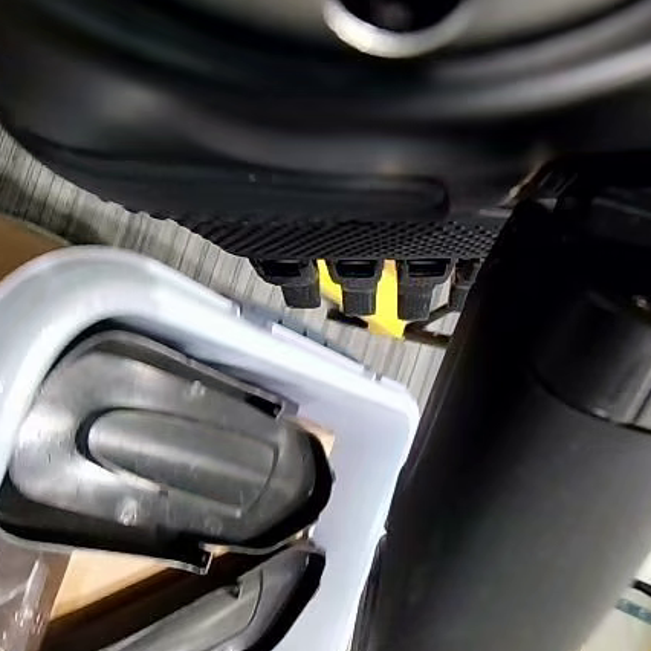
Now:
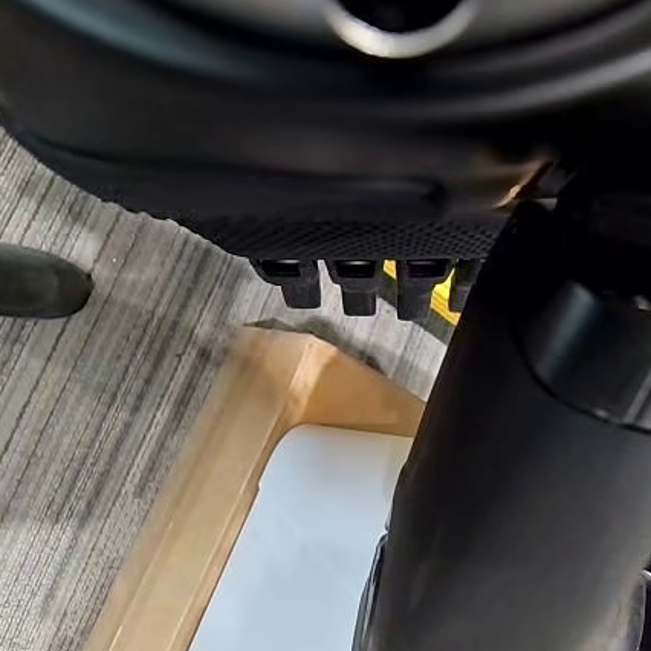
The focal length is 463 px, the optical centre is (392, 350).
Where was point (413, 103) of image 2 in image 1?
on the gripper
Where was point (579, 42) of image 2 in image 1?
on the gripper
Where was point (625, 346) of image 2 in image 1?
on the gripper
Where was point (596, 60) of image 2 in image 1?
on the gripper
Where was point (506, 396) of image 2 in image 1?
on the gripper
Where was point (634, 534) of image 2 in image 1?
on the gripper
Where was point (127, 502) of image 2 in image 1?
out of view
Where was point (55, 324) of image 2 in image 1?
out of view
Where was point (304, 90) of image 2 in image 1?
on the gripper
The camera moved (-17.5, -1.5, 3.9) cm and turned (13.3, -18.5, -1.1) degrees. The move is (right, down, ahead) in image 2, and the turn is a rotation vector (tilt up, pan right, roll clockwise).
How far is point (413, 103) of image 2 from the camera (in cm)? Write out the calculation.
Same point in image 1: it moves with the camera, so can't triangulate
Estimated depth ≈ 5.1 cm
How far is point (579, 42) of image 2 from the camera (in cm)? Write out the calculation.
Same point in image 1: it moves with the camera, so can't triangulate
Estimated depth ≈ 4.5 cm
